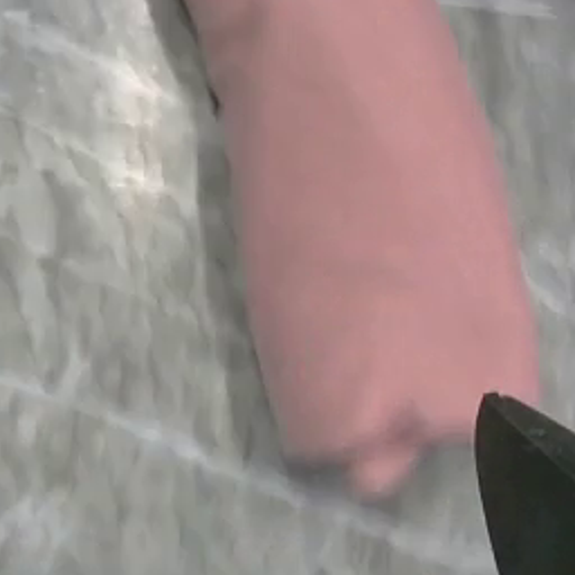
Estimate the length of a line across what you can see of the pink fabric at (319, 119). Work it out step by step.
True size ~ 7.4 cm
Edges: (227, 141), (466, 84)
Size in the image = sqrt((466 - 227)**2 + (141 - 84)**2) = 246 px
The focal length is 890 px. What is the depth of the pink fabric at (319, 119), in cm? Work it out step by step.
Distance = focal length * true size / size in the image = 890 * 7.4 / 246 = 26.8 cm
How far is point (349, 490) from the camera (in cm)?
29.8
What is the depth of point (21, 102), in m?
0.279
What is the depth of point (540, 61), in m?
0.326
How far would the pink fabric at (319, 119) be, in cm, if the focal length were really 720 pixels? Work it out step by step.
Distance = focal length * true size / size in the image = 720 * 7.4 / 246 = 21.7 cm
